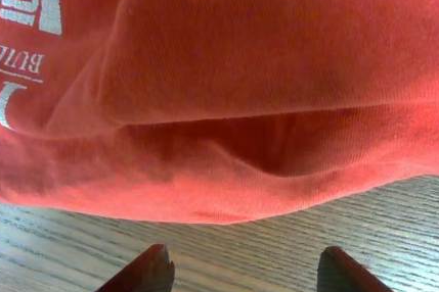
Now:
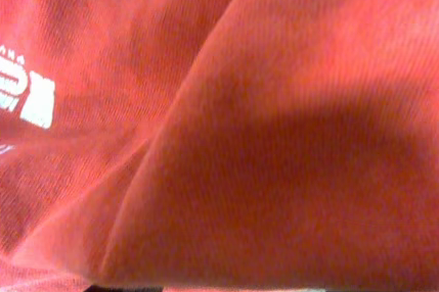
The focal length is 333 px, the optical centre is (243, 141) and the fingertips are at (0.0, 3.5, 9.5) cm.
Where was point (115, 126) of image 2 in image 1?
[106, 23]
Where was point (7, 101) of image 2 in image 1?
[27, 18]
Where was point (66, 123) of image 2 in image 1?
[72, 27]
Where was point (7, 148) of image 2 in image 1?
[39, 57]
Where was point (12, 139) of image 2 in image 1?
[40, 48]
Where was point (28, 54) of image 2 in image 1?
out of view
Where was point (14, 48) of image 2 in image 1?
out of view
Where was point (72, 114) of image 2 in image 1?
[75, 20]
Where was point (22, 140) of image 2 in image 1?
[46, 48]
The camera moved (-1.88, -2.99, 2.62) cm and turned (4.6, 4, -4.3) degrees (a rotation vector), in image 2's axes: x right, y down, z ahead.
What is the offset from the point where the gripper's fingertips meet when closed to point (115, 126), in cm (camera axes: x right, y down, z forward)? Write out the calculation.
In image 1: (106, 23)
Lens distortion: small
With the camera's turn undone = (106, 23) rotated by (-4.6, -4, 4.3) degrees = (90, 38)
Shift in y = 38 - 126 = -88 px
Pixels from centre = 38 - 141 = -103 px
Depth = (focal length · move down - pixels from centre · move ahead) / shift = (333 · (-2.99) - (-103) · 2.62) / (-88) = (-995.67 - (-269.86)) / (-88) = -725.81 / (-88) = 8.2 cm
Right of the camera = (x - centre x) · depth / focal length = (115 - 243) · 8.2 / 333 = -3.2 cm
Down from the camera = (y - centre y) · depth / focal length = (126 - 141) · 8.2 / 333 = -0.4 cm
Offset = (right, down, depth) - fingertips = (-3.2, -0.4, 8.2) - (0.0, 3.5, 9.5) = (-3.2, -3.9, -1.3) cm
Between the fingers? no
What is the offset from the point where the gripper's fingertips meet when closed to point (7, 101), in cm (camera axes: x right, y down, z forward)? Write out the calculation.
In image 1: (27, 18)
Lens distortion: small
With the camera's turn undone = (27, 18) rotated by (-4.6, -4, 4.3) degrees = (9, 26)
Shift in y = 26 - 101 = -75 px
Pixels from centre = 26 - 141 = -115 px
Depth = (focal length · move down - pixels from centre · move ahead) / shift = (333 · (-2.99) - (-115) · 2.62) / (-75) = (-995.67 - (-301.3)) / (-75) = -694.37 / (-75) = 9.3 cm
Right of the camera = (x - centre x) · depth / focal length = (7 - 243) · 9.3 / 333 = -6.6 cm
Down from the camera = (y - centre y) · depth / focal length = (101 - 141) · 9.3 / 333 = -1.1 cm
Offset = (right, down, depth) - fingertips = (-6.6, -1.1, 9.3) - (0.0, 3.5, 9.5) = (-6.6, -4.6, -0.2) cm
Between the fingers? no
